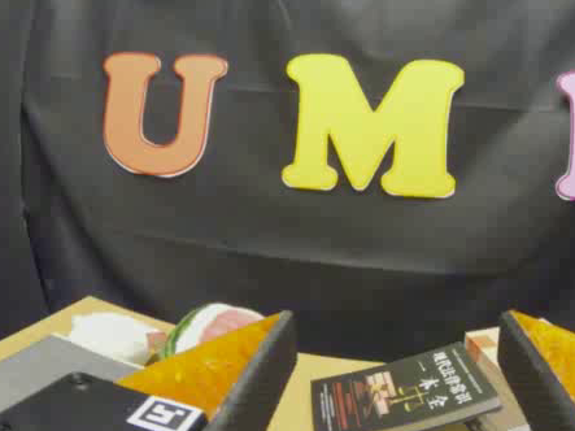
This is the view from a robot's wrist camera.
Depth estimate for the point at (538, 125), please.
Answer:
~27.4 inches
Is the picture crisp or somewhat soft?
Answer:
Somewhat soft and slightly blurry
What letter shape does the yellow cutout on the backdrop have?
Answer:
It is shaped like a capital M.
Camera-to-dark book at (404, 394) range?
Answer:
~21.8 inches
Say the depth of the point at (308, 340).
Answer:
~36.6 inches
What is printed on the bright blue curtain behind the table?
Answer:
The curtain is black rather than blue, and it has large colorful letters on it.
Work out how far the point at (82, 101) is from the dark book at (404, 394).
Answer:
~39.0 inches
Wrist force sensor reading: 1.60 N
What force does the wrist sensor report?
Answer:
1.60 N
